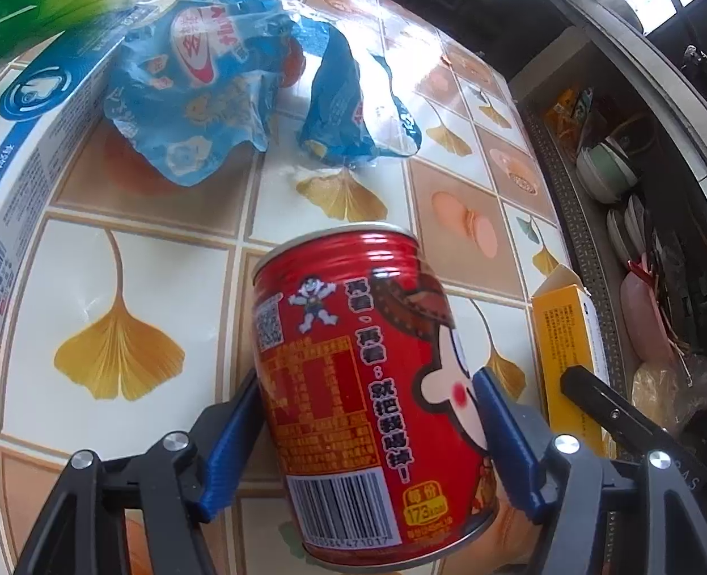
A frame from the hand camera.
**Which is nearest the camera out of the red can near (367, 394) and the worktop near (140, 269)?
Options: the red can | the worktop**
the red can

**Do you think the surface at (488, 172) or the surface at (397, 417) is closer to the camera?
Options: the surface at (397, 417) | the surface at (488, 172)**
the surface at (397, 417)

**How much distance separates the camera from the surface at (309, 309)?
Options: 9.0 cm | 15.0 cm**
9.0 cm

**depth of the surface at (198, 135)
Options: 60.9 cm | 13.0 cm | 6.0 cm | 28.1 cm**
13.0 cm

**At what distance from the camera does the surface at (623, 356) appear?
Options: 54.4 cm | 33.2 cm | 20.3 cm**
54.4 cm

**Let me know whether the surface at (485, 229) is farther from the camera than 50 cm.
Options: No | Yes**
No

